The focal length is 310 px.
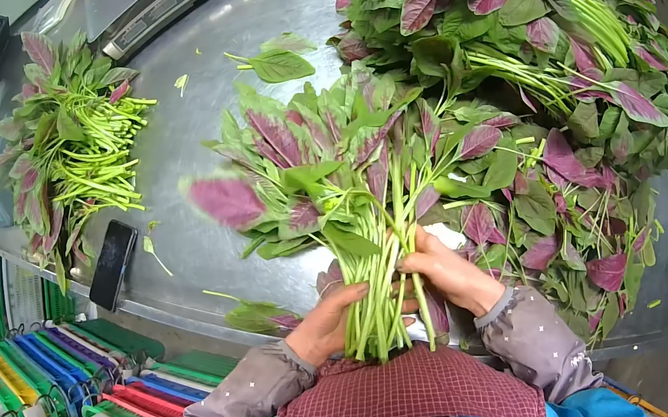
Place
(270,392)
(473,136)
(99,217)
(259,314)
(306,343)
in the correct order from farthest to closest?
(99,217)
(259,314)
(473,136)
(306,343)
(270,392)

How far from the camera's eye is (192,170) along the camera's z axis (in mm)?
480

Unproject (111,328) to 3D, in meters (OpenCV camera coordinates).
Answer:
(-1.154, 0.603, 1.210)

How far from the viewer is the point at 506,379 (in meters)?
0.235

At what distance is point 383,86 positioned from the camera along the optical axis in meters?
0.412

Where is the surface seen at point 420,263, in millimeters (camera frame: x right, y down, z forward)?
(91, 57, 314)

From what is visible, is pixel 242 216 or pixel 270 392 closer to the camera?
pixel 270 392

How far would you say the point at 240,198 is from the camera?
345mm

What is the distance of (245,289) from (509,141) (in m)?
0.457

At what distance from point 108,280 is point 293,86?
18.82 inches

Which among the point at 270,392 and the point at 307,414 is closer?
the point at 307,414

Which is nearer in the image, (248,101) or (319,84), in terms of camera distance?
(248,101)

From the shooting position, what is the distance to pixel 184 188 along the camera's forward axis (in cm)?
32.6

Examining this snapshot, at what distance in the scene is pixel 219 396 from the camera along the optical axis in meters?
0.280

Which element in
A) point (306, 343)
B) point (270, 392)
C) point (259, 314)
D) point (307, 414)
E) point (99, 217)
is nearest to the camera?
point (307, 414)

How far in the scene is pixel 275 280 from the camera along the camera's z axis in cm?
45.3

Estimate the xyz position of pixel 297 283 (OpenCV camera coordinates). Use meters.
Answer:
(-0.054, 0.111, 0.448)

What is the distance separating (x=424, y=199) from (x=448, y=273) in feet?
0.305

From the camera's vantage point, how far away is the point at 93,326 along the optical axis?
46.26 inches

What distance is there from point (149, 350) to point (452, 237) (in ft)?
4.517

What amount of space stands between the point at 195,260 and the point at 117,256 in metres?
0.165

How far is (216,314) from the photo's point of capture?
0.451m

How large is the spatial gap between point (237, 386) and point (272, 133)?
0.291m
